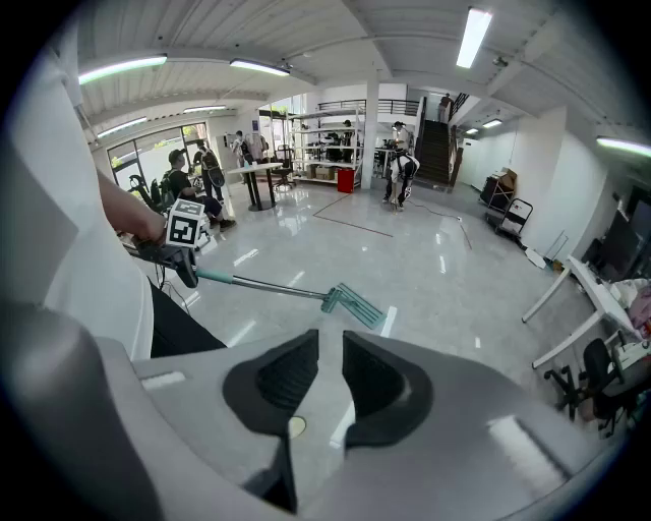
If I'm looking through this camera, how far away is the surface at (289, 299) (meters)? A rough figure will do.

Maybe 1.07 meters.

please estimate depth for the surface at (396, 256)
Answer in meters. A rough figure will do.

I'd estimate 1.45 meters.

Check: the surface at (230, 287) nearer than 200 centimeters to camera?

yes

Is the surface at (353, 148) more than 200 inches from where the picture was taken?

no

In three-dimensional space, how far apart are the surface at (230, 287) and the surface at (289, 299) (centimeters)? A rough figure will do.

Looks like 53 centimeters.

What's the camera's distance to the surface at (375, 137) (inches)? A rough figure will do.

Approximately 102 inches.

